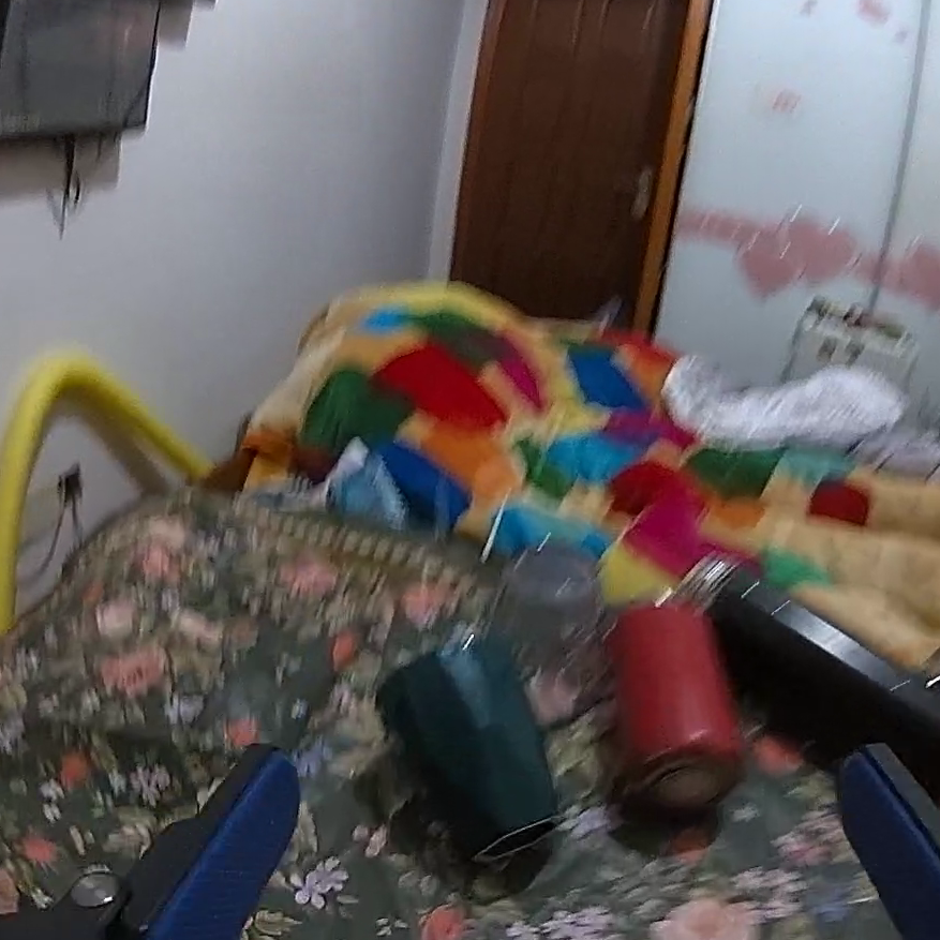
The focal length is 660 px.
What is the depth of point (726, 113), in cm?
170.6
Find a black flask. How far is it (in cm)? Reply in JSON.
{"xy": [834, 672], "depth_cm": 34.2}
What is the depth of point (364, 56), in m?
1.59
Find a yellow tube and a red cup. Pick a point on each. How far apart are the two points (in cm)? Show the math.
Yellow tube: at (16, 470), depth ≈ 84.0 cm
Red cup: at (673, 714), depth ≈ 30.1 cm
Difference in the image plane ≈ 103.9 cm
Depth difference = 84.0 - 30.1 = 53.9 cm
Straight-line distance = √(difference in the image plane² + depth difference²) = √(103.9² + 53.9²) = 117.0 cm
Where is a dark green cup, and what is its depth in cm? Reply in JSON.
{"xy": [476, 750], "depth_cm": 26.8}
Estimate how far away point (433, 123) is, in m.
2.25
